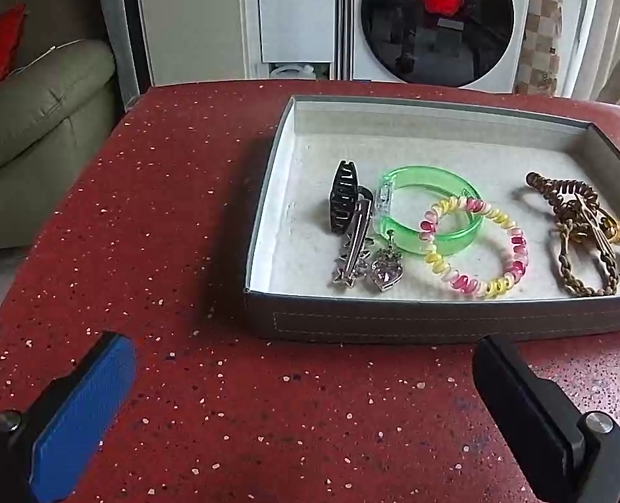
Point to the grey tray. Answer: (x=463, y=325)
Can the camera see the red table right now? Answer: Yes.
